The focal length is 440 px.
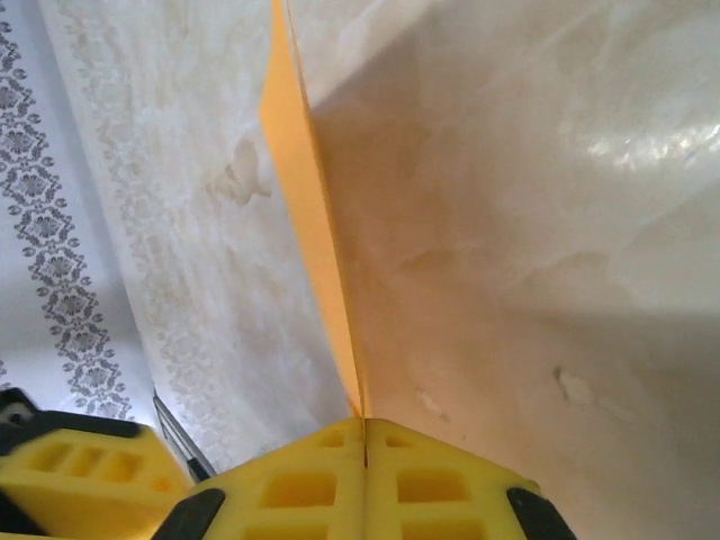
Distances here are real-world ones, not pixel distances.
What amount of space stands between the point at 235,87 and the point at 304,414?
15.5 centimetres

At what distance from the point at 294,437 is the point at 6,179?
2.003 feet

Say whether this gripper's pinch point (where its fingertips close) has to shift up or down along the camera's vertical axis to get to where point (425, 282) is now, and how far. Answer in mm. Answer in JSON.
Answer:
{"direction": "up", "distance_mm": 33}

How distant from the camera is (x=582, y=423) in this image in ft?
0.313

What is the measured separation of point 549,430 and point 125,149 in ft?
1.338

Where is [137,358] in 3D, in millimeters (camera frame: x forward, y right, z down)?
(699, -353, 133)

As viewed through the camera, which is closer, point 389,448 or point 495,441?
point 389,448

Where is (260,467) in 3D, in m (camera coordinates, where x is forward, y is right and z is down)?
(0.070, -0.016, 0.031)

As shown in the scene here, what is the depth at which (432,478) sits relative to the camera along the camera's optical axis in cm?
7.1

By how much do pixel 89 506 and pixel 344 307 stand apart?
9.6cm

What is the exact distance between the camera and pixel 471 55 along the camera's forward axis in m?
0.092

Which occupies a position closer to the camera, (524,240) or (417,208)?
(524,240)

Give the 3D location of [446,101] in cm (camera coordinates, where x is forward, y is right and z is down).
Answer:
(10.1, 2.0, -3.9)

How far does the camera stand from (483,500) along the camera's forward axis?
6.1cm

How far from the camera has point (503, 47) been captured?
8.6 centimetres

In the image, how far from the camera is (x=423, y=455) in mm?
73

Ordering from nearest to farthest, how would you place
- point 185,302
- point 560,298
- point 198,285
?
point 560,298 → point 198,285 → point 185,302

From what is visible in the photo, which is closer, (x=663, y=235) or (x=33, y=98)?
(x=663, y=235)

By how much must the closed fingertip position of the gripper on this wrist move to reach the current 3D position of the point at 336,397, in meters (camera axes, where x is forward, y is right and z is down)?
(0.093, -0.010, 0.016)

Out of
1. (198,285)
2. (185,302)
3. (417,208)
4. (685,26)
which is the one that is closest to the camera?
(685,26)

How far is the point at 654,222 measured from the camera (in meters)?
0.074

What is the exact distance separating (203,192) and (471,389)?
0.195 m

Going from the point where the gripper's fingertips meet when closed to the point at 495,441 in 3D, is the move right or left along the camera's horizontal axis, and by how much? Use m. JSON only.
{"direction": "right", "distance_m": 0.036}

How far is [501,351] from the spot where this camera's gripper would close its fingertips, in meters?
0.041

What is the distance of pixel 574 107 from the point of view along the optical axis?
7.9 centimetres

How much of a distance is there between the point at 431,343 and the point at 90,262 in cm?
67.7

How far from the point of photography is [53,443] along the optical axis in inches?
5.30
